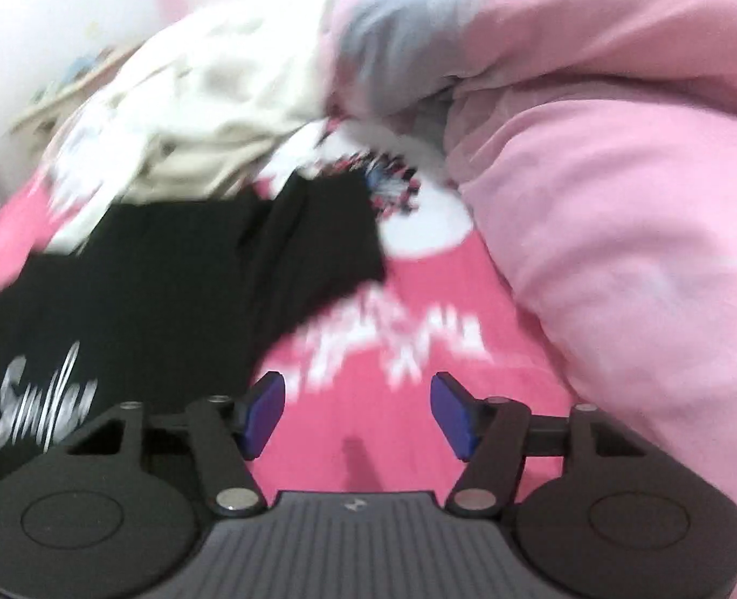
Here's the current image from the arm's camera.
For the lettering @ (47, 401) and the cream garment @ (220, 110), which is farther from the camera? the cream garment
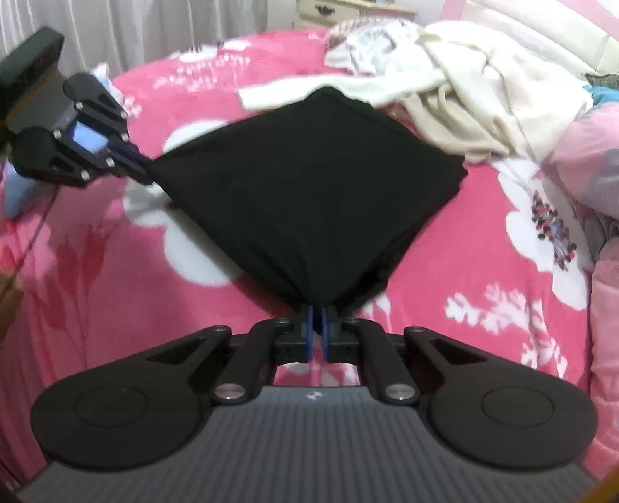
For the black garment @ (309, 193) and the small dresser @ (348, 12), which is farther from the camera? the small dresser
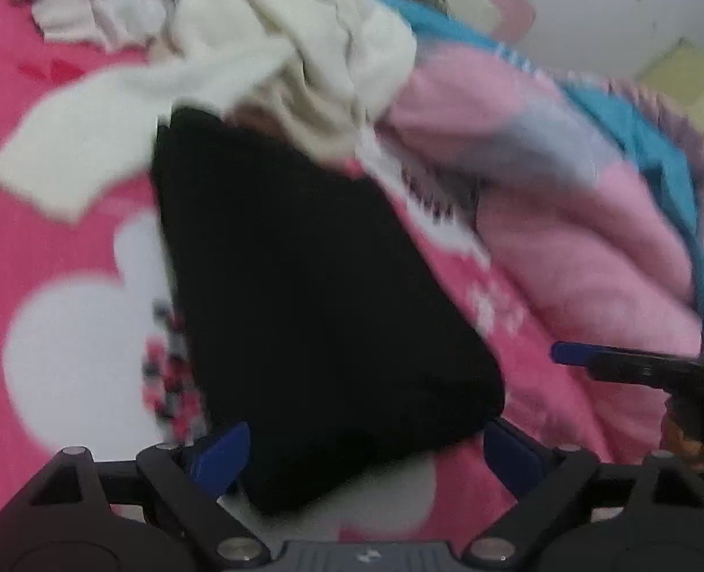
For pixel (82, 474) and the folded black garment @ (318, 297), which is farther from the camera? the folded black garment @ (318, 297)
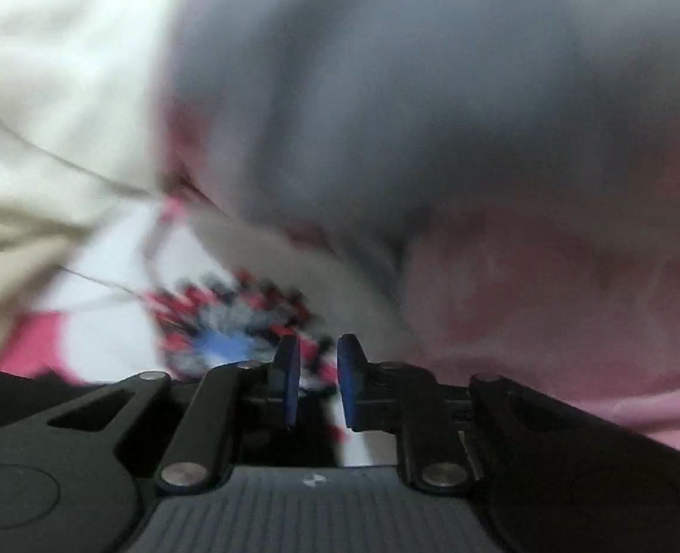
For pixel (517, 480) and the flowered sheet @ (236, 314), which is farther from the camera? the flowered sheet @ (236, 314)
